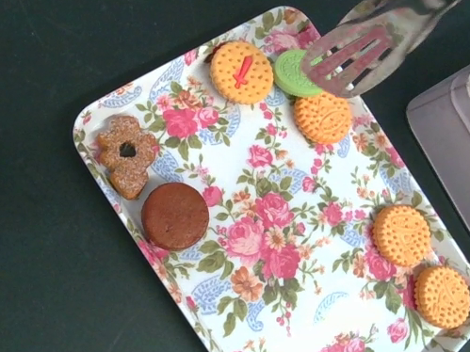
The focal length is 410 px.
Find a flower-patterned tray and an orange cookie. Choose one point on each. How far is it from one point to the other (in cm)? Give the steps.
Flower-patterned tray: pixel (292, 296), depth ≈ 29.4 cm
Orange cookie: pixel (242, 74), depth ≈ 29.6 cm
Gap across the image ≈ 16.4 cm
Depth gap = 29.6 - 29.4 = 0.2 cm
Total distance = √(gap across the image² + depth gap²) = √(16.4² + 0.2²) = 16.4 cm
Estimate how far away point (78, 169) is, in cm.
27.2
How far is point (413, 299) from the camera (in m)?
0.320
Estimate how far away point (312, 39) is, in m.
0.324
